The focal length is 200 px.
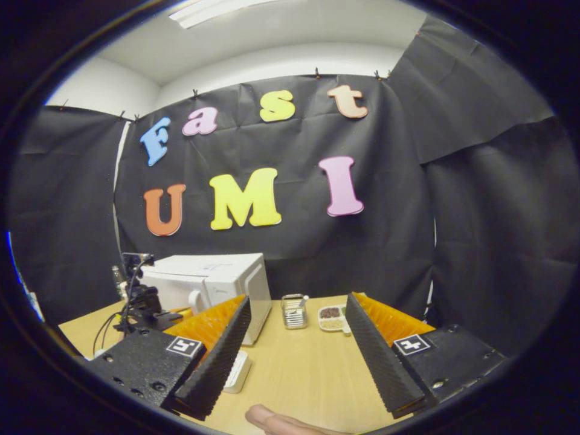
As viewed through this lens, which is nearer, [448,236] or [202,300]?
[202,300]

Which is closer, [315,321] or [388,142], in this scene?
[315,321]

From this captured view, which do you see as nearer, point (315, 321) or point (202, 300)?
point (202, 300)

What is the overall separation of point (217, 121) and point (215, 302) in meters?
1.038

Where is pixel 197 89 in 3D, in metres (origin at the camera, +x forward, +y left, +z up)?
(0.985, 0.673, 1.066)

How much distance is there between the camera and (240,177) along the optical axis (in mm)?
910

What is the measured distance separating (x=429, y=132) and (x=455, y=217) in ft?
1.390

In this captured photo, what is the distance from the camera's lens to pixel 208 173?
0.926 metres

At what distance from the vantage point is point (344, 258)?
80.8cm

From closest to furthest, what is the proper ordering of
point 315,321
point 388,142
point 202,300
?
point 202,300 < point 315,321 < point 388,142

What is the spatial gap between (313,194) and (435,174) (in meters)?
0.559

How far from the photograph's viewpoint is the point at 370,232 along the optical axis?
2.598ft

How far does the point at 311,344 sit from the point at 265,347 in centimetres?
12.8

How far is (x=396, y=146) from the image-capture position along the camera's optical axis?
76.3 cm

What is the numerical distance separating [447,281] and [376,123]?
2.885 ft

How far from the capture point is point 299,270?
83.6 cm

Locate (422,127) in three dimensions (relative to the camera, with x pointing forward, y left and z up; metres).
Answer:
(0.634, -0.602, 0.471)

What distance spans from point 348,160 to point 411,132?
15.49 inches

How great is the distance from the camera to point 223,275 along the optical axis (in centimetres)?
44.7

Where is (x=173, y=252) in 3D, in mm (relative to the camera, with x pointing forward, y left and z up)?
(923, 649, -220)

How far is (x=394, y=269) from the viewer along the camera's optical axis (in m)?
0.757

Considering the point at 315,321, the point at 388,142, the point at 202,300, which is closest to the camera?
the point at 202,300

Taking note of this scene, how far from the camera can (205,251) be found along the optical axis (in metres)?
0.908
